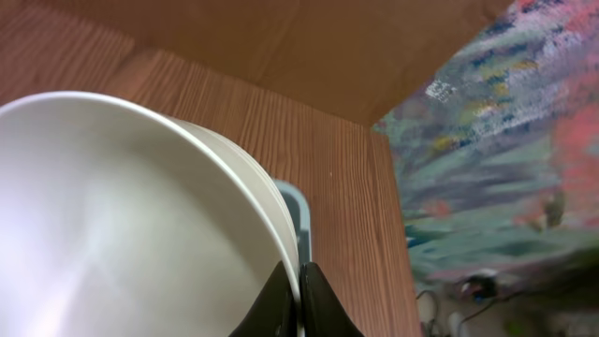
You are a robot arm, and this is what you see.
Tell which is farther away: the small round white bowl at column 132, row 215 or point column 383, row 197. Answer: point column 383, row 197
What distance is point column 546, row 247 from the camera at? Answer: 37.0 in
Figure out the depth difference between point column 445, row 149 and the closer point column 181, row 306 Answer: 17.8 in
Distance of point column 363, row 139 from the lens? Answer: 20.2 in
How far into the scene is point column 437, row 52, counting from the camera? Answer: 16.3 in
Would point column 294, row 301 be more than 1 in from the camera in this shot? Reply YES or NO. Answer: YES
